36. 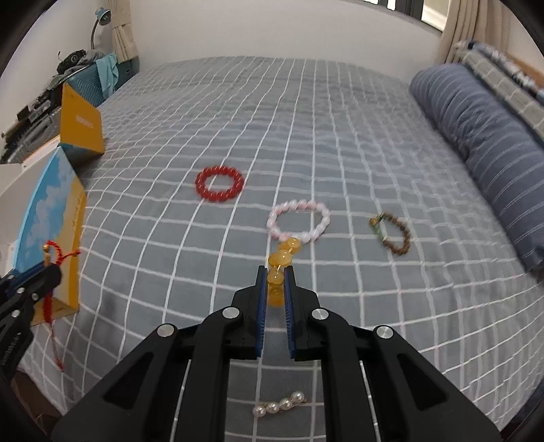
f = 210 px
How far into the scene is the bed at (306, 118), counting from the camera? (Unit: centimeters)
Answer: 46.7 cm
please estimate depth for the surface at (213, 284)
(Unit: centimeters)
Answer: 19.6 cm
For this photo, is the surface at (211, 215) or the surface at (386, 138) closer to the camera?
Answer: the surface at (211, 215)
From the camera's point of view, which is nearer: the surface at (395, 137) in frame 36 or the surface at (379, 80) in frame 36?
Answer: the surface at (395, 137) in frame 36
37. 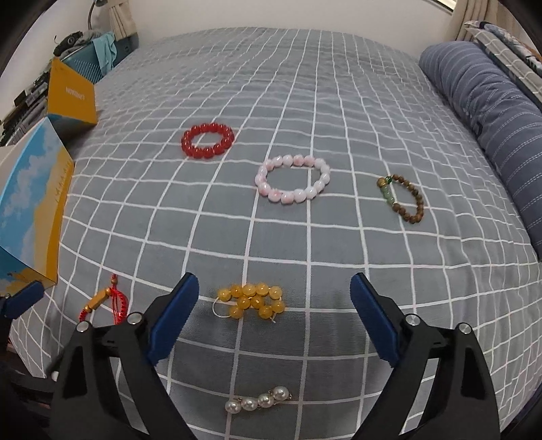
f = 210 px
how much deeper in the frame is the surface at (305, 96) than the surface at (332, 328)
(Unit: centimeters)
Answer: 20.6 cm
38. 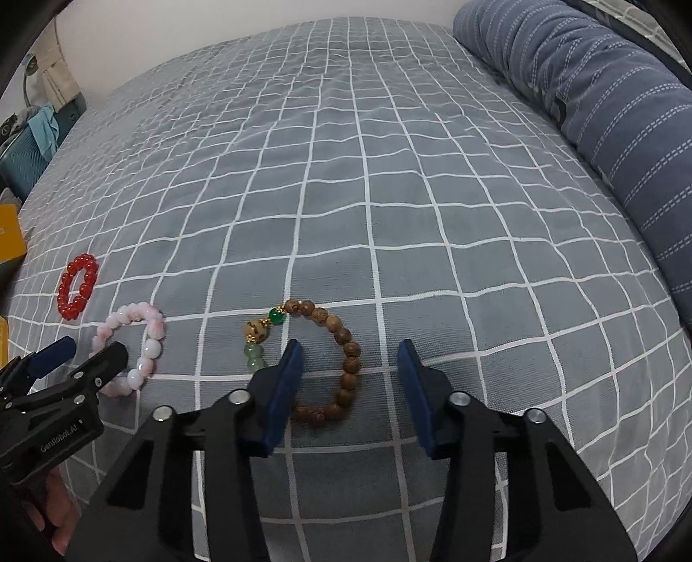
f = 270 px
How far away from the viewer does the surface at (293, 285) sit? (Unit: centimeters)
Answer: 14.8 cm
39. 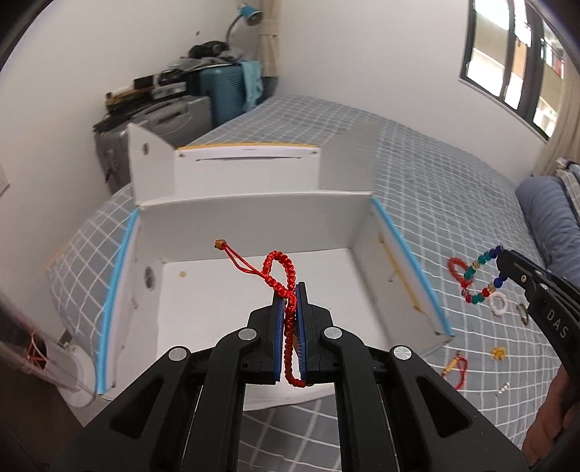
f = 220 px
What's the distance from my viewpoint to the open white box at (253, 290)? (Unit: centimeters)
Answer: 31.6 cm
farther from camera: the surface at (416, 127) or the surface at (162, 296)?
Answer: the surface at (416, 127)
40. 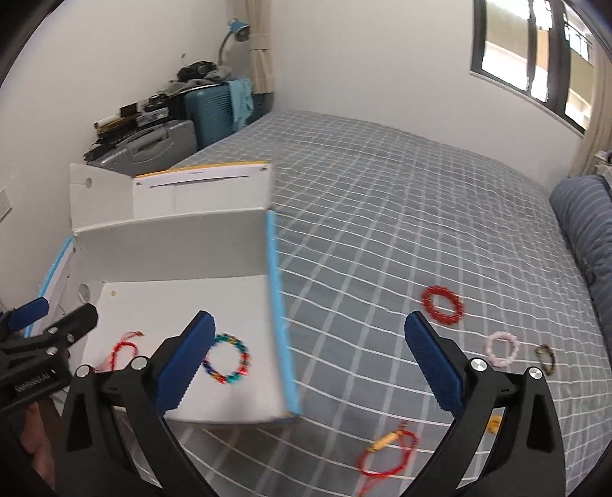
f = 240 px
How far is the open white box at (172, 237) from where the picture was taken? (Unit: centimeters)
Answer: 27.8 cm
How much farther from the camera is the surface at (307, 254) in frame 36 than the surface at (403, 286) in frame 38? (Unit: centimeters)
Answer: 8.0 cm
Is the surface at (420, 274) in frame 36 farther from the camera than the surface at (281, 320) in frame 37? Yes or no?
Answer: yes
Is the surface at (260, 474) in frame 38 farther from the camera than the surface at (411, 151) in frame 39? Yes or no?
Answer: no
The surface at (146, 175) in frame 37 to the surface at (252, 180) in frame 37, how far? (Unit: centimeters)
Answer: 13.3 cm
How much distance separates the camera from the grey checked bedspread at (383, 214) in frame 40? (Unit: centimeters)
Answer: 52.0 cm
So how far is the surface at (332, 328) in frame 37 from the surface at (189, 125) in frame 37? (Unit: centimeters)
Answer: 31.7 cm
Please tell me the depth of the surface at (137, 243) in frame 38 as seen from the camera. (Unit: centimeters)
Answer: 17.4 cm
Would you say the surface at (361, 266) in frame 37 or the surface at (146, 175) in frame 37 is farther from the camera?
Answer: the surface at (146, 175) in frame 37
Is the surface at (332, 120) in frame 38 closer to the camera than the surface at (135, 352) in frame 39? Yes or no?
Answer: no
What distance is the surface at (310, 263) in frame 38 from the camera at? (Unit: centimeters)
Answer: 15.6 cm
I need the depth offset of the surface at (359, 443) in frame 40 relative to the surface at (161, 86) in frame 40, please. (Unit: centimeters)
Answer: -53.7 cm
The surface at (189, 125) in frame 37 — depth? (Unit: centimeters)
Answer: 27.5 cm
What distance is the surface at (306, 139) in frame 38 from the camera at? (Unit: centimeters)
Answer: 24.1 cm
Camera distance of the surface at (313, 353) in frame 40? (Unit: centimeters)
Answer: 26.6 cm
